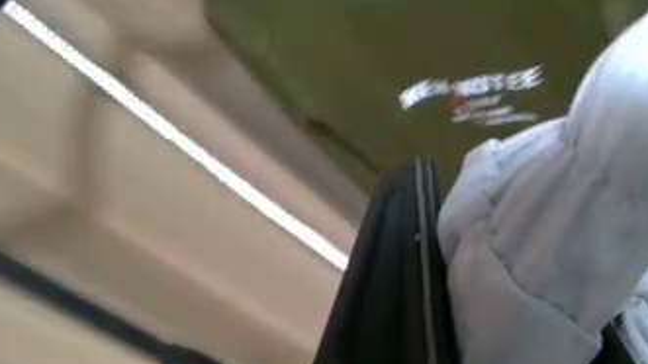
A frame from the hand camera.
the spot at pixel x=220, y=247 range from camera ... 74 centimetres.
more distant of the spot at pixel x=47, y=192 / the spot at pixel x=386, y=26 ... The spot at pixel x=47, y=192.
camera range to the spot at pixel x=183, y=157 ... 66 centimetres.
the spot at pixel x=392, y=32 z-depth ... 56 centimetres.
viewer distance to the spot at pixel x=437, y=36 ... 55 centimetres.
